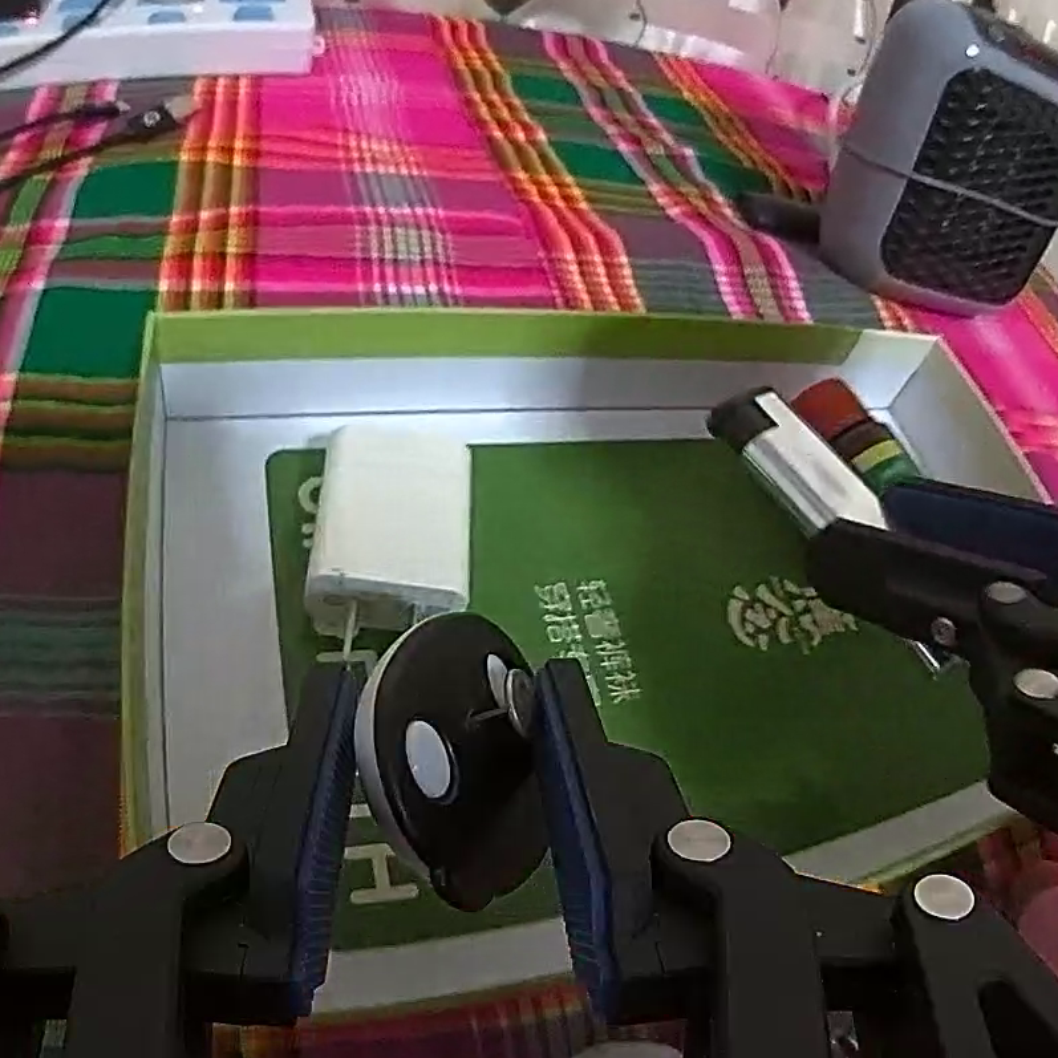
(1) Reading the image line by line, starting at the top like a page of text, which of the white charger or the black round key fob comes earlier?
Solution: The white charger
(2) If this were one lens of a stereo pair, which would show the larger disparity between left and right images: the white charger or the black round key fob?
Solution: The black round key fob
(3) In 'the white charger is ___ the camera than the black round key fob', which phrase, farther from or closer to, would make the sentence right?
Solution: Farther from
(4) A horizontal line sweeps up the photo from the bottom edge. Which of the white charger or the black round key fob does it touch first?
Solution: The black round key fob
